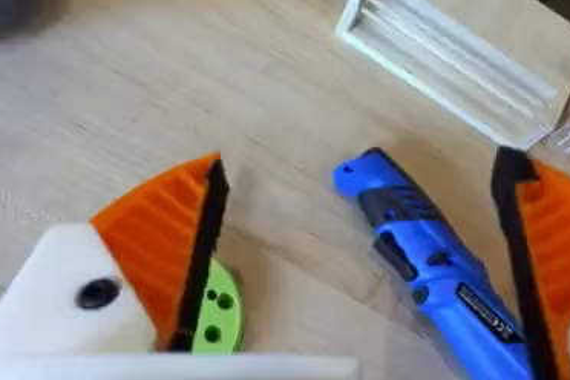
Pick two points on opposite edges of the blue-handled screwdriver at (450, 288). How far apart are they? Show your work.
Physical size ≈ 4.8 cm
Edges: (419, 311), (482, 265)
Apparent size = √((482 − 419)² + (311 − 265)²) = 78 px
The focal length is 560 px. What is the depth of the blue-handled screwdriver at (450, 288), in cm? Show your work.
Distance = focal length × physical size / apparent size = 560 × 4.8 / 78 = 34.5 cm
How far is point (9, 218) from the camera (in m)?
0.334
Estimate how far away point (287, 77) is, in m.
0.436
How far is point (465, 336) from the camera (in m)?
0.334
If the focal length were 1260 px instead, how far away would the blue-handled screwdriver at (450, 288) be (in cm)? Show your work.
Distance = focal length × physical size / apparent size = 1260 × 4.8 / 78 = 77.5 cm
